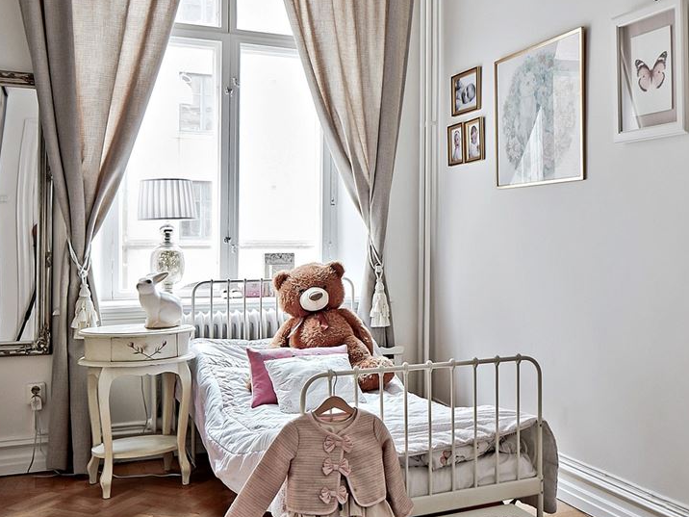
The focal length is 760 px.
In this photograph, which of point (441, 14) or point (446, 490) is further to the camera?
point (441, 14)

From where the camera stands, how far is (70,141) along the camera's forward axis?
12.6ft

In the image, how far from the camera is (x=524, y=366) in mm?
3615

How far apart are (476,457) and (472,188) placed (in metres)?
1.91

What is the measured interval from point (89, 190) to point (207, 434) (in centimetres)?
147

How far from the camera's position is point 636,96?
111 inches

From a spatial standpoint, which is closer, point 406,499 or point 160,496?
point 406,499

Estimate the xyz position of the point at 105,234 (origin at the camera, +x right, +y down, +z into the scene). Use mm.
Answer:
(-1271, -131, 4203)

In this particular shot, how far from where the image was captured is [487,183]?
13.1ft

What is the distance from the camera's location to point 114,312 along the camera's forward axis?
4091 millimetres

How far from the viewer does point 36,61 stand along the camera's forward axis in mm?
3820

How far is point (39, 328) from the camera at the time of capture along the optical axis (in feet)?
12.9

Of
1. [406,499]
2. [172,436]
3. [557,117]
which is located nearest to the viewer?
[406,499]

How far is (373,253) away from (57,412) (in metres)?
1.83

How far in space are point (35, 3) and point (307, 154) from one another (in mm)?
1621

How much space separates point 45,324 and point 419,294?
206cm

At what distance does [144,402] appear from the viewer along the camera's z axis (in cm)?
414

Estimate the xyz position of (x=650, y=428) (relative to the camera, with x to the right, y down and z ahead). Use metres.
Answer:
(1.16, 0.65, 2.80)

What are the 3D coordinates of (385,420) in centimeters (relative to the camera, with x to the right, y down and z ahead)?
(16, 61, 290)

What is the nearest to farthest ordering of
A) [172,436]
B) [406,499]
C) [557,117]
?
[406,499] < [557,117] < [172,436]

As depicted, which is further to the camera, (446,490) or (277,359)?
(277,359)

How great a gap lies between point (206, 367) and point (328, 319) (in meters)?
0.63

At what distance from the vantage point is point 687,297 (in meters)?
2.62
